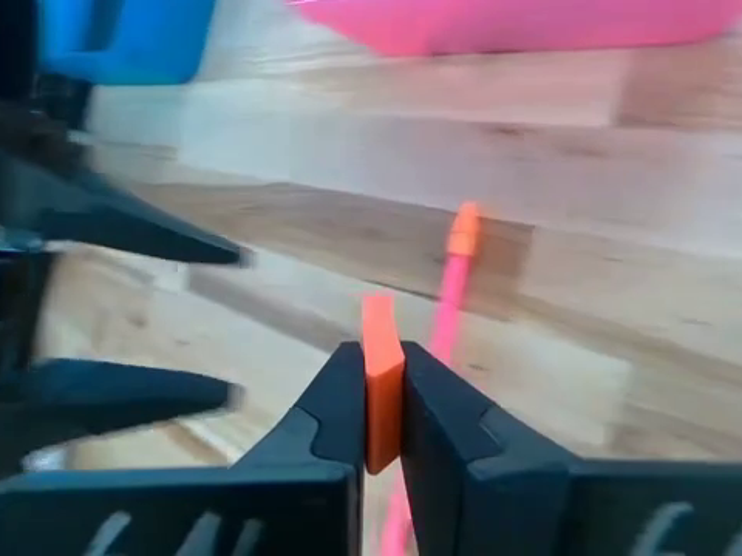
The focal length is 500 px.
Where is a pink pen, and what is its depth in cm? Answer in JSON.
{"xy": [461, 241], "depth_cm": 22.9}
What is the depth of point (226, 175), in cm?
35.1
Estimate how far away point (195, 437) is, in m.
0.34
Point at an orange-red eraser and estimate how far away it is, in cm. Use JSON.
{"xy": [379, 331], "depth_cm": 10.8}
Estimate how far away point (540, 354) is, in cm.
20.9
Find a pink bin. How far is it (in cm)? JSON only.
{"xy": [407, 28], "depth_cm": 23.3}
